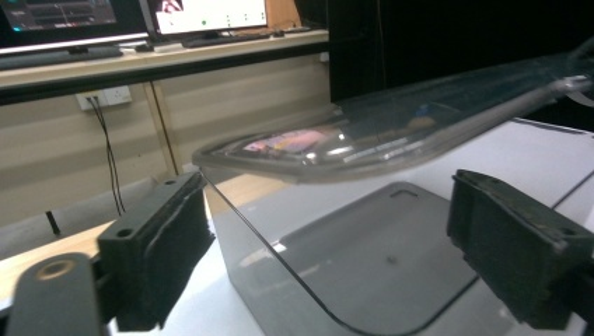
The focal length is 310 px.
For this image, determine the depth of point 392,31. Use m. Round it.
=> Roughly 1.28 meters.
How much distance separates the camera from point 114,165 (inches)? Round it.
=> It's roughly 48 inches from the lens.
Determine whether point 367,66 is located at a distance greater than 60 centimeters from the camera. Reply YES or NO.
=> YES
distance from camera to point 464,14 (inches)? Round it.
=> Depth: 40 inches.
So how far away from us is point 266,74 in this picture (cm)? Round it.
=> About 151 centimeters from the camera.
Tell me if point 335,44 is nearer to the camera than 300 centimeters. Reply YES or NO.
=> YES
